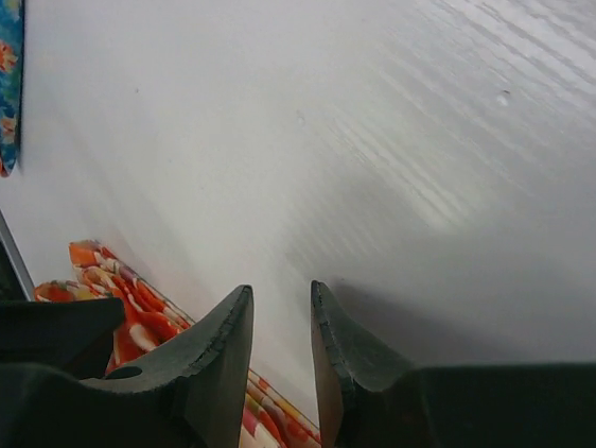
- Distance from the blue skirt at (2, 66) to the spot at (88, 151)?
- 13.6 cm
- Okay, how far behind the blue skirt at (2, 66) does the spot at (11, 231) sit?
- 14.8 cm behind.
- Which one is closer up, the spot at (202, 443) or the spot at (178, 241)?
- The nearer one is the spot at (202, 443).
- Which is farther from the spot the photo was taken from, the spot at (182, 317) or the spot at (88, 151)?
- Looks like the spot at (88, 151).
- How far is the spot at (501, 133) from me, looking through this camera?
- I'd say 10.1 cm.
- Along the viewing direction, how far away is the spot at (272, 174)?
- Around 16.0 cm.
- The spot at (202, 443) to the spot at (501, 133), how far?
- About 9.3 cm apart.
